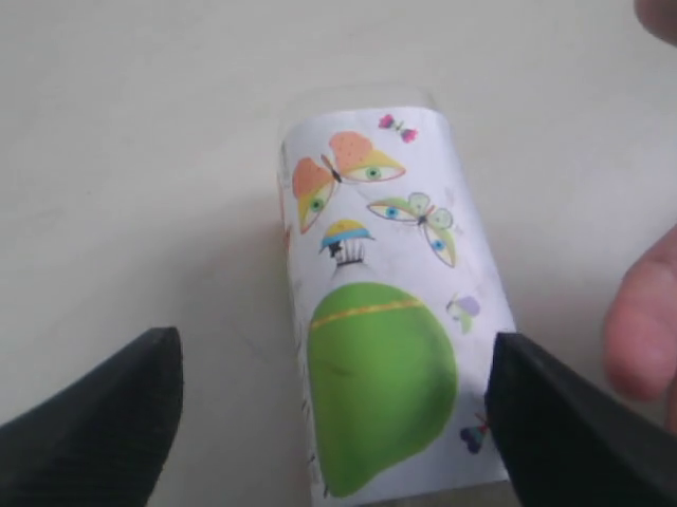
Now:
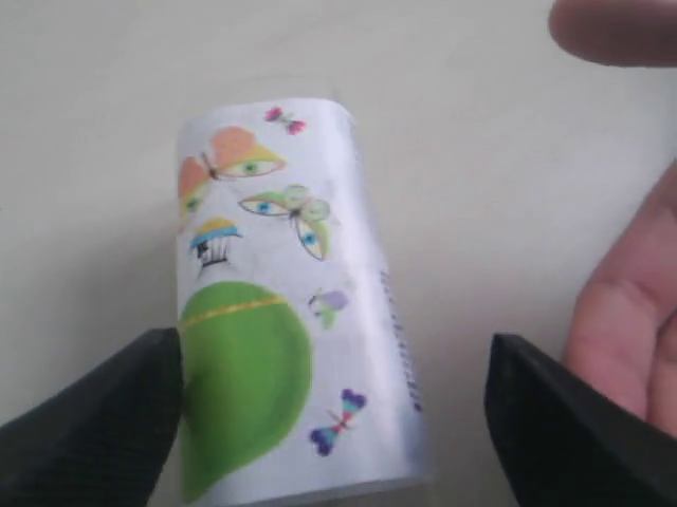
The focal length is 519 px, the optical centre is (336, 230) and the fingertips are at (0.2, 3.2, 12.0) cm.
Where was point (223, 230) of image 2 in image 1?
[355, 232]
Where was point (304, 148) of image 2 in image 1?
[419, 156]
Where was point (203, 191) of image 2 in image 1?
[327, 193]
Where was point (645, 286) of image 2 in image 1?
out of view
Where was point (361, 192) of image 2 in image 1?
[473, 202]
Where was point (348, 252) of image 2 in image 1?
[474, 260]
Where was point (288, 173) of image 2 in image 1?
[408, 180]
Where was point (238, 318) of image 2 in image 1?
[380, 317]
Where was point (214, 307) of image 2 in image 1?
[355, 306]
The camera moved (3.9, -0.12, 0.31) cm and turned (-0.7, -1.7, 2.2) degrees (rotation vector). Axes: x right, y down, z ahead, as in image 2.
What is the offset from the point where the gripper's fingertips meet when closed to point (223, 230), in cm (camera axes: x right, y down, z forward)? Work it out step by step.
Match in image 1: (355, 232)
Lens distortion: small
Corrected for the turn = (355, 232) rotated by (0.7, 1.7, -2.2) degrees = (370, 225)
Disparity in x = 370 - 223 = 147 px
Pixels from centre = 370 - 336 = 34 px
Depth = (focal length · move right - pixels from centre · move ahead) / disparity = (519 · 3.9 - 34 · 0.31) / 147 = (2024.1 - 10.54) / 147 = 2013.56 / 147 = 13.7 cm
Right of the camera = (x - centre x) · depth / focal length = (223 - 336) · 13.7 / 519 = -3.0 cm
Down from the camera = (y - centre y) · depth / focal length = (230 - 230) · 13.7 / 519 = 0.0 cm
From the fingertips = (right, down, depth) - fingertips = (-3.0, 0.0, 13.7) - (0.2, 3.2, 12.0) = (-3.2, -3.2, 1.7) cm
Would closing now pinch that exact spot? no
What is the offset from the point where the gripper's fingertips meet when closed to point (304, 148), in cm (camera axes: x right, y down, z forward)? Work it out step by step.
Match in image 1: (419, 156)
Lens distortion: small
Corrected for the turn = (419, 156) rotated by (0.7, 1.7, -2.2) degrees = (432, 146)
Disparity in x = 432 - 304 = 128 px
Pixels from centre = 432 - 336 = 96 px
Depth = (focal length · move right - pixels from centre · move ahead) / disparity = (519 · 3.9 - 96 · 0.31) / 128 = (2024.1 - 29.76) / 128 = 1994.34 / 128 = 15.6 cm
Right of the camera = (x - centre x) · depth / focal length = (304 - 336) · 15.6 / 519 = -1.0 cm
Down from the camera = (y - centre y) · depth / focal length = (148 - 230) · 15.6 / 519 = -2.5 cm
From the fingertips = (right, down, depth) - fingertips = (-1.0, -2.5, 15.6) - (0.2, 3.2, 12.0) = (-1.2, -5.7, 3.6) cm
Would closing now pinch that exact spot? no
